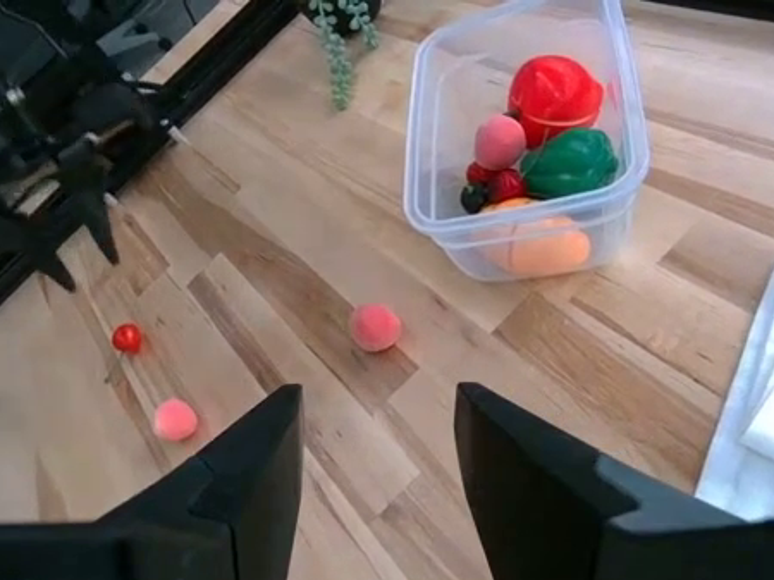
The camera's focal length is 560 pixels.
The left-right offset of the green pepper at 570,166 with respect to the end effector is 0.125 m right.
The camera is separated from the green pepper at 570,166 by 0.323 m.
